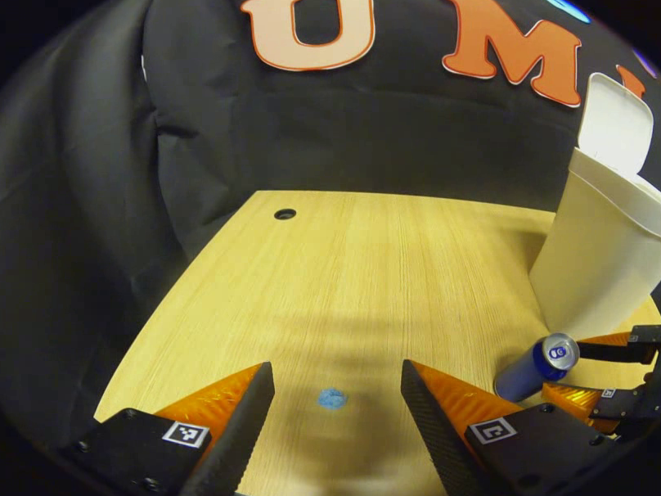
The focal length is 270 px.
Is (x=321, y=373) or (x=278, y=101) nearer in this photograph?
(x=321, y=373)

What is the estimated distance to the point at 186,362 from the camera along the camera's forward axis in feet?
0.82

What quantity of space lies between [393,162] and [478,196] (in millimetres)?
223

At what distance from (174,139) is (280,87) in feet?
0.88

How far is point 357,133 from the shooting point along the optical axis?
19.16 inches

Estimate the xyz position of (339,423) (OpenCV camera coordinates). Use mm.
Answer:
(8, 188, 196)

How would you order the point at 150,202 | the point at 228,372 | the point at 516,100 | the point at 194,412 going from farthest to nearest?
1. the point at 150,202
2. the point at 516,100
3. the point at 228,372
4. the point at 194,412

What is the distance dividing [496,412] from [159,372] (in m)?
0.33

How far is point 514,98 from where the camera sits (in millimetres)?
351

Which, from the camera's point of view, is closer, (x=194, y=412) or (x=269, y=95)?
(x=194, y=412)

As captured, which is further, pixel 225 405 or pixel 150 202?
pixel 150 202

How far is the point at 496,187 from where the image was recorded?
50.9 cm

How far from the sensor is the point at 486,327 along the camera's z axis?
272 mm

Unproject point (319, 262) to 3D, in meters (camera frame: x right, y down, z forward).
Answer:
(-0.017, 0.025, 0.394)

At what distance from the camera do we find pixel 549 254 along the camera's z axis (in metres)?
0.28

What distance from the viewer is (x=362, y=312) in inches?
12.25

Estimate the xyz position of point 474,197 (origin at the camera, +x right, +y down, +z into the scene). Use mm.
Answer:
(339, -137, 541)

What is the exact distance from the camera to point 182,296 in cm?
33.7

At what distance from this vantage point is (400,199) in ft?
1.81

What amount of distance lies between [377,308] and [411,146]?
38.4 cm

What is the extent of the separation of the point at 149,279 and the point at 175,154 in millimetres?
335

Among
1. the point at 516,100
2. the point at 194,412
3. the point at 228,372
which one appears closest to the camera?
the point at 194,412

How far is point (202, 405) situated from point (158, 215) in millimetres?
569
